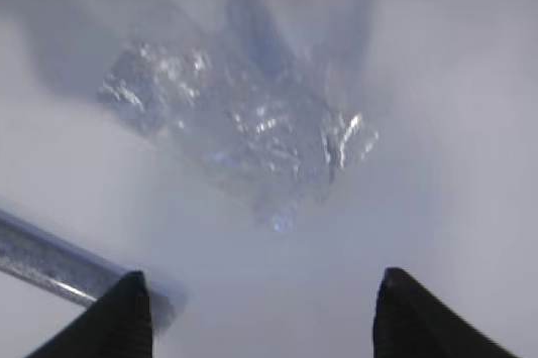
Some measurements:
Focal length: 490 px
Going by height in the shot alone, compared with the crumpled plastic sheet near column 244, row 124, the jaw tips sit lower.
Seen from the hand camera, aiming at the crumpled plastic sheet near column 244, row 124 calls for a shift up.
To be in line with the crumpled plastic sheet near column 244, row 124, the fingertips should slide 0.5 cm left.
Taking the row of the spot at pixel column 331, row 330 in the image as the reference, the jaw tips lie above it.
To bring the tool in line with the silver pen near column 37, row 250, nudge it left.
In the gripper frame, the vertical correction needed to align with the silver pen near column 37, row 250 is 2.4 cm down.
